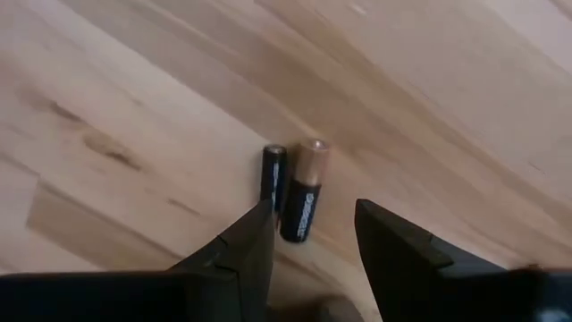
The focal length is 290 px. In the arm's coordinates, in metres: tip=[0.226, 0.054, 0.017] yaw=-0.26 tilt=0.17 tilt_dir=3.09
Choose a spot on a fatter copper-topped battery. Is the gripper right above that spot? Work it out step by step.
Fatter copper-topped battery: at (304, 193)
Going straight down, the gripper lands at: (319, 185)
Gap right in the picture ≈ -0.007 m
Gap up in the picture ≈ -0.004 m
Picture right, in the arm's axes = (cos(yaw), sin(yaw)) = (cos(-0.26), sin(-0.26)) = (0.966, -0.257)
Picture up, in the arm's axes = (-sin(yaw), cos(yaw)) = (0.257, 0.966)
Move = gap right * picture right + gap up * picture up = -0.007 * (0.966, -0.257) + (-0.004) * (0.257, 0.966) = (-0.008, -0.002) m
Goal = tip + move = (0.226, 0.054) + (-0.008, -0.002) = (0.218, 0.052) m
Length of the move = sqrt((-0.008)^2 + (-0.002)^2) = 0.008 m
Lined up (within 0.02 m)? 0.008 < 0.02, so yes
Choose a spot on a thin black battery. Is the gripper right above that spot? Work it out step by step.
Thin black battery: at (273, 174)
Going straight down, the gripper lands at: (319, 185)
Gap right in the picture ≈ -0.021 m
Gap up in the picture ≈ 0.003 m
Picture right, in the arm's axes = (cos(yaw), sin(yaw)) = (cos(-0.26), sin(-0.26)) = (0.966, -0.257)
Picture up, in the arm's axes = (-sin(yaw), cos(yaw)) = (0.257, 0.966)
Move = gap right * picture right + gap up * picture up = -0.021 * (0.966, -0.257) + 0.003 * (0.257, 0.966) = (-0.020, 0.008) m
Goal = tip + move = (0.226, 0.054) + (-0.020, 0.008) = (0.206, 0.062) m
Length of the move = sqrt((-0.020)^2 + 0.008^2) = 0.022 m
Lined up (within 0.02 m)? 0.022 >= 0.02, so no
